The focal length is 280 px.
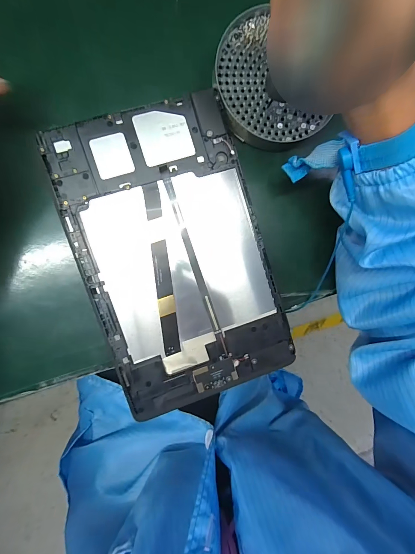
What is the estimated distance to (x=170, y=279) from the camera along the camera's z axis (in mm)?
240

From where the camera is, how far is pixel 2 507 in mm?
971

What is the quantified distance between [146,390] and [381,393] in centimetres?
20.5

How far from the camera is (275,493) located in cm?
22.3

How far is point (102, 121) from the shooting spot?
0.739 ft

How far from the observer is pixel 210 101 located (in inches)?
9.24

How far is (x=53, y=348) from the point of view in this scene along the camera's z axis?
25.4 centimetres

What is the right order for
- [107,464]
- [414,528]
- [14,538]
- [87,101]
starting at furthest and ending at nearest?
1. [14,538]
2. [107,464]
3. [87,101]
4. [414,528]

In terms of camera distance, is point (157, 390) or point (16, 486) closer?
point (157, 390)

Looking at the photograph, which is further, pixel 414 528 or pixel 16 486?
pixel 16 486

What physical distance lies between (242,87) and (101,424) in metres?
0.436

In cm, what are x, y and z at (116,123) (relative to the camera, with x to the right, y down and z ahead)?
(-7.3, -12.2, 22.7)

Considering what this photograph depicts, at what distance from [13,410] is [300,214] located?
3.655 feet

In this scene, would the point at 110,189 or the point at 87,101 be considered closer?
the point at 110,189

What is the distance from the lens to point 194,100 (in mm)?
233

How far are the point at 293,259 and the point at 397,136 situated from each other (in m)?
0.139

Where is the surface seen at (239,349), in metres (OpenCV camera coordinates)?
(0.028, 0.065, 0.252)

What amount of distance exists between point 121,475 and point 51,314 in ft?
0.719

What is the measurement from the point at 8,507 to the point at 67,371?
1145mm

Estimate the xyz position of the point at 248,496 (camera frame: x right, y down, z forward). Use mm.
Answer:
(33, 175, 228)

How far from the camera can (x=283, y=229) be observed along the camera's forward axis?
288 mm

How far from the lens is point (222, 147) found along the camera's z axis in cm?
23.8

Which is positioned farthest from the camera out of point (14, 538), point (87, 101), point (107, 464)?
point (14, 538)
